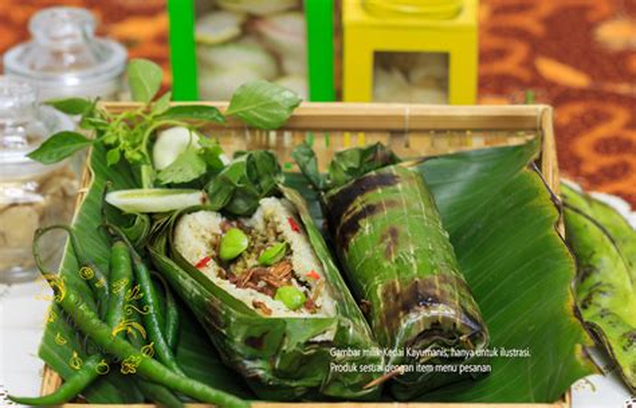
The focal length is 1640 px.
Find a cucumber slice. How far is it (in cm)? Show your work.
Pixel: (154, 199)
Endpoints: (106, 200), (207, 197)
Apparent size = √((207 − 106)² + (200 − 197)²) = 101 px
Physical size ≈ 6.4 cm
Depth = focal length × physical size ÷ apparent size = 1640 × 6.4 ÷ 101 = 103.9 cm
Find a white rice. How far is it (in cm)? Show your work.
Pixel: (302, 254)
Endpoints: (177, 223), (328, 287)
Apparent size = √((328 − 177)² + (287 − 223)²) = 164 px
Physical size ≈ 10.0 cm
Depth = focal length × physical size ÷ apparent size = 1640 × 10.0 ÷ 164 = 100.0 cm
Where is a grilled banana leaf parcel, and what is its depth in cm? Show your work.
Pixel: (400, 269)
Endpoints: (349, 150), (451, 381)
Apparent size = √((451 − 349)² + (381 − 150)²) = 253 px
Physical size ≈ 15.2 cm
Depth = focal length × physical size ÷ apparent size = 1640 × 15.2 ÷ 253 = 98.5 cm
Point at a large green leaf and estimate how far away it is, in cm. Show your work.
Pixel: (487, 259)
Endpoints: (48, 328), (572, 271)
Apparent size = √((572 − 48)² + (328 − 271)²) = 527 px
Physical size ≈ 32.1 cm
Depth = focal length × physical size ÷ apparent size = 1640 × 32.1 ÷ 527 = 99.9 cm
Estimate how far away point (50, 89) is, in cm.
122.6
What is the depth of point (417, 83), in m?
1.201
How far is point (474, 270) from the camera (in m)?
1.031
